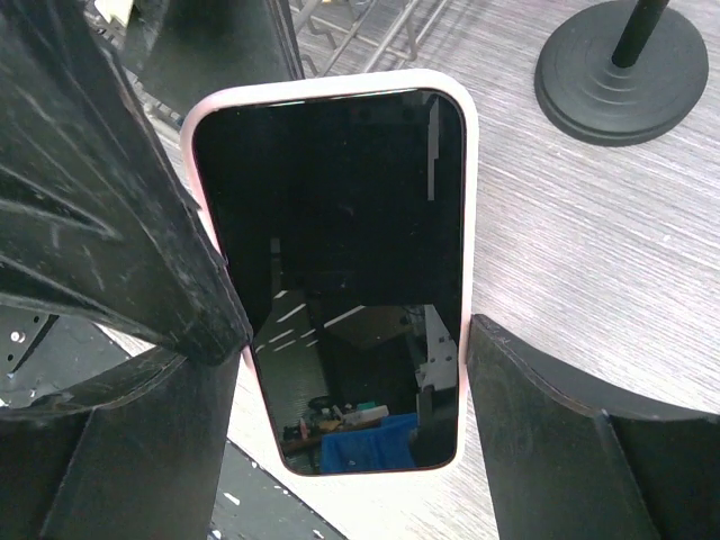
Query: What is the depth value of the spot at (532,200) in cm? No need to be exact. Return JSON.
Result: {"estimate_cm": 32}
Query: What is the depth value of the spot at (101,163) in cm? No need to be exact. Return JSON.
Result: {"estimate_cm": 6}
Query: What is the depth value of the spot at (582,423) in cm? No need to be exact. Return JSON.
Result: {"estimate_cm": 7}
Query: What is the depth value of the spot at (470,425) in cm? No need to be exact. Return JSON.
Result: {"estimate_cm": 30}
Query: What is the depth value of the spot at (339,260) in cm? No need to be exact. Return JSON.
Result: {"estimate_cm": 13}
